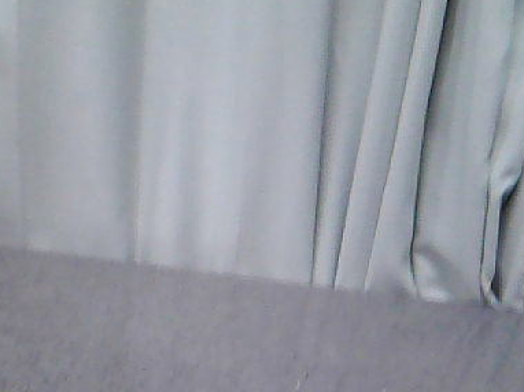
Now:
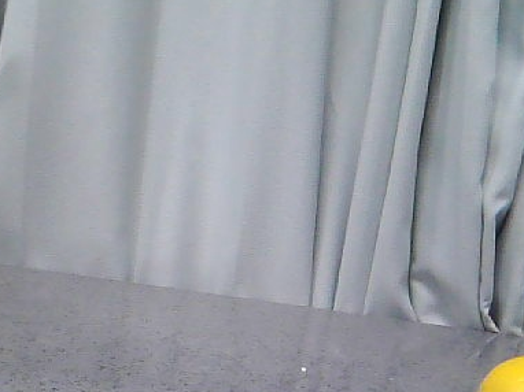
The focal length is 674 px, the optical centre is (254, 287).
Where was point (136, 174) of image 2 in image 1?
[131, 155]
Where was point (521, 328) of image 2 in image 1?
[522, 301]
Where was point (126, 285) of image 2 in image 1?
[128, 270]
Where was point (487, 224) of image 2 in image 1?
[492, 202]
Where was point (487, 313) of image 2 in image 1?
[489, 286]
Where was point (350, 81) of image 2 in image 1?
[353, 53]
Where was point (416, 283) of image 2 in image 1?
[418, 256]
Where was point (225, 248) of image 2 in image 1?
[225, 228]
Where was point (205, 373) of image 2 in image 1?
out of view
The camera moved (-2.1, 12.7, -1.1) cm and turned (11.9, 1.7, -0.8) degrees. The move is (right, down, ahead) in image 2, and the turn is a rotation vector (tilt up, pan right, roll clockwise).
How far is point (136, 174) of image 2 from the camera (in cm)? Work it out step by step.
Same point in image 1: (131, 155)
Lens distortion: small
Without the rotation = (131, 155) rotated by (-11.9, -1.7, 0.8) degrees = (114, 294)
Disparity in y = 294 - 174 = 120 px
Pixels from centre = 294 - 287 = 7 px
Depth = (focal length * move down - pixels from centre * move ahead) / disparity = (674 * 12.7 - 7 * (-1.1)) / 120 = (8559.8 - (-7.7)) / 120 = 8567.5 / 120 = 71.4 cm
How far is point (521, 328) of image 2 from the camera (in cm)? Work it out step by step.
Same point in image 1: (522, 301)
Lens distortion: small
Without the rotation = (522, 301) rotated by (-11.9, -1.7, 0.8) degrees = (505, 446)
Disparity in y = 446 - 328 = 118 px
Pixels from centre = 446 - 287 = 159 px
Depth = (focal length * move down - pixels from centre * move ahead) / disparity = (674 * 12.7 - 159 * (-1.1)) / 118 = (8559.8 - (-174.9)) / 118 = 8734.7 / 118 = 74.0 cm
